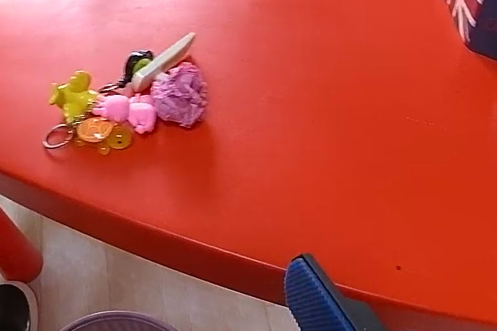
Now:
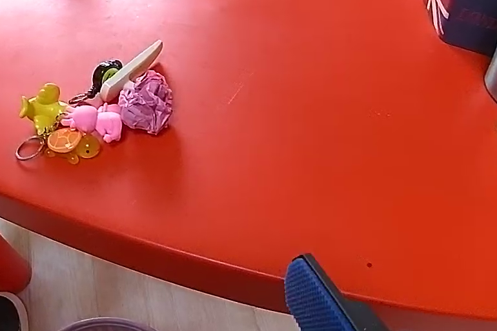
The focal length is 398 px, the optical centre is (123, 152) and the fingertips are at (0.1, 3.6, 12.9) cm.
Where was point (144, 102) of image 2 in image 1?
[179, 94]
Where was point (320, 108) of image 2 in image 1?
[351, 108]
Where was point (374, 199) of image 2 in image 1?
[402, 203]
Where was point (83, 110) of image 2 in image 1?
[115, 100]
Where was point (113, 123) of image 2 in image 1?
[146, 114]
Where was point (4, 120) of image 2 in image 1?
[32, 108]
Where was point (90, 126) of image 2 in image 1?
[122, 117]
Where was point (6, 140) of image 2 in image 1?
[33, 128]
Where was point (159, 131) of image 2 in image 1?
[192, 124]
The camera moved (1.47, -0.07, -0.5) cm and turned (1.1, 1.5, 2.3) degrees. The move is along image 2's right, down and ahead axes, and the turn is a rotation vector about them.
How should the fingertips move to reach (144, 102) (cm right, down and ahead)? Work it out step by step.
In image 1: (179, 94)
Lens distortion: small
Corrected for the turn = (179, 94) rotated by (-1.1, -1.5, -2.3) degrees = (166, 100)
Disparity in x = 166 - 144 = 22 px
Pixels from centre = 166 - 123 = 43 px
Depth = (focal length · move right - pixels from centre · move ahead) / disparity = (398 · 1.47 - 43 · (-0.5)) / 22 = (585.06 - (-21.5)) / 22 = 606.56 / 22 = 27.6 cm
Right of the camera = (x - centre x) · depth / focal length = (144 - 123) · 27.6 / 398 = 1.5 cm
Down from the camera = (y - centre y) · depth / focal length = (102 - 152) · 27.6 / 398 = -3.5 cm
Offset = (right, down, depth) - fingertips = (1.5, -3.5, 27.6) - (0.1, 3.6, 12.9) = (1.4, -7.1, 14.7) cm
Is that point where the fingertips would close? no
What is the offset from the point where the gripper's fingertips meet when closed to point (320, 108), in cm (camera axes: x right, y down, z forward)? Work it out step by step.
In image 1: (351, 108)
Lens distortion: too large to triangulate
Depth by eye ≈ 27.2 cm
Right of the camera ≈ 14.8 cm
Down from the camera ≈ -3.3 cm
Offset = (right, down, depth) - fingertips = (14.8, -3.3, 27.2) - (0.1, 3.6, 12.9) = (14.7, -6.9, 14.3) cm
Is that point where the fingertips would close? no
